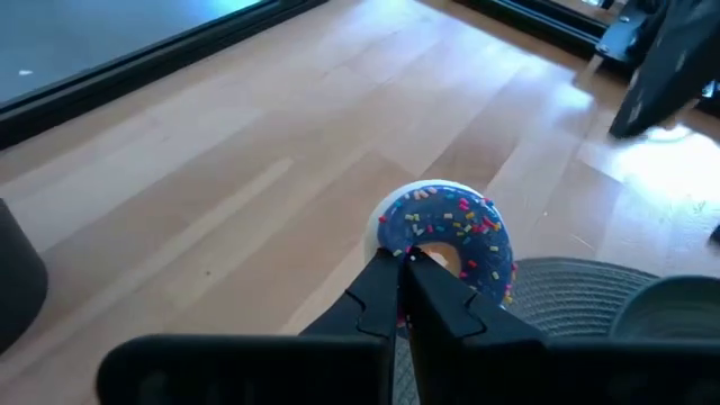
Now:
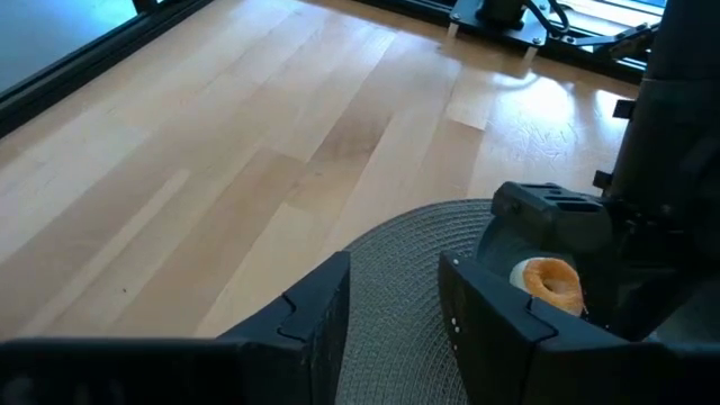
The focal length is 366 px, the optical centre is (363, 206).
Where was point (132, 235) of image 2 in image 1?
[226, 215]
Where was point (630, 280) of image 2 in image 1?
moved
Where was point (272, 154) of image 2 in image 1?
[381, 160]
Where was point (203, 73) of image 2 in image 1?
[322, 63]
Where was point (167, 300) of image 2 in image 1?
[248, 296]
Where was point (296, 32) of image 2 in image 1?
[422, 37]
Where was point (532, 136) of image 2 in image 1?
[683, 202]
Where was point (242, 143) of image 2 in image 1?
[351, 142]
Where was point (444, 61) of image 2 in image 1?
[580, 95]
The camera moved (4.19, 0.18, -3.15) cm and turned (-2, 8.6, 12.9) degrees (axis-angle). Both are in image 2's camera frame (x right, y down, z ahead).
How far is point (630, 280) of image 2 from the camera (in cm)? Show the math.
In image 1: it moved, so can't triangulate
Estimated depth ≈ 19.8 cm
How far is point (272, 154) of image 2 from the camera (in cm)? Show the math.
In image 1: (381, 160)
Lens distortion: small
Corrected for the turn = (381, 160) rotated by (2, -8.6, -12.9) degrees = (314, 150)
Disparity in x = 314 - 272 = 42 px
Pixels from centre = 314 - 363 = -49 px
Depth = (focal length * move right - pixels from centre * move ahead) / disparity = (366 * 4.19 - (-49) * (-3.15)) / 42 = (1533.54 - 154.35) / 42 = 1379.19 / 42 = 32.8 cm
